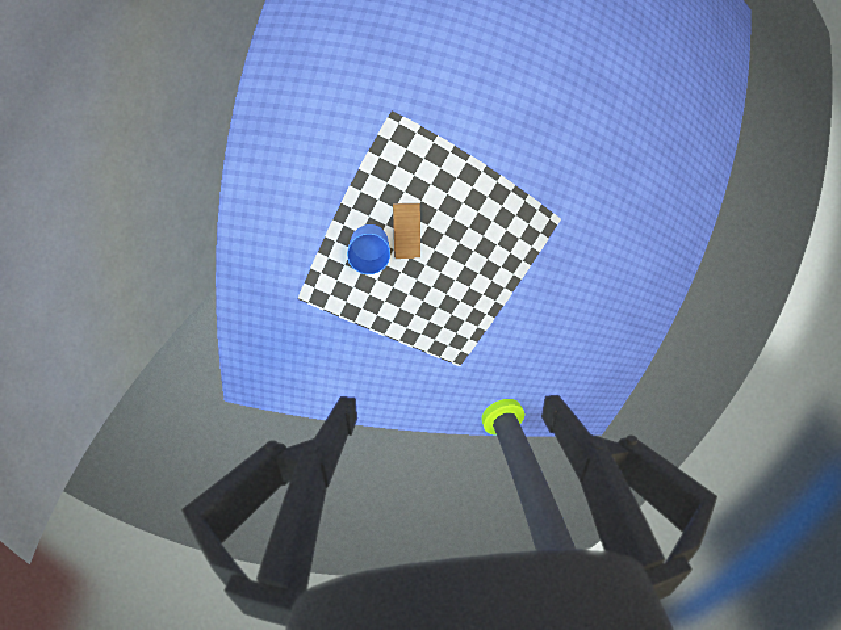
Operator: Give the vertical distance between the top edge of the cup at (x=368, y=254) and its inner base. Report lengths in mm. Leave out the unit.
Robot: 53
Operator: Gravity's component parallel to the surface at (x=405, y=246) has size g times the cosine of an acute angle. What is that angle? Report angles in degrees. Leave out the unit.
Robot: 90
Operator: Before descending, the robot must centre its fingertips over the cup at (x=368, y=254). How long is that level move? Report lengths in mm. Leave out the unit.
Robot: 46
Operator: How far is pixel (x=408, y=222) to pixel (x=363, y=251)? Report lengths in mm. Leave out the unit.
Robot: 75
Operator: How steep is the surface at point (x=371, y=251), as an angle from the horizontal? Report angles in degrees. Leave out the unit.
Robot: 1
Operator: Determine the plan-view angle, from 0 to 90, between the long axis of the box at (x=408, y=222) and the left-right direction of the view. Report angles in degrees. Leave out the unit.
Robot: 90
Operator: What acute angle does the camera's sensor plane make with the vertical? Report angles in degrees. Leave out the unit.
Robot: 61
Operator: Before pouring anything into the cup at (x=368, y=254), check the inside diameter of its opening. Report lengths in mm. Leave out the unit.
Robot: 52
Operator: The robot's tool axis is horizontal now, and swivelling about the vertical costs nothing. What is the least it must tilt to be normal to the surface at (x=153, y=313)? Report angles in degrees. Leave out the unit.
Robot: 0
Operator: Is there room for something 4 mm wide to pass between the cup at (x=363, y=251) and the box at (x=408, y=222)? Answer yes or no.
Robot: yes
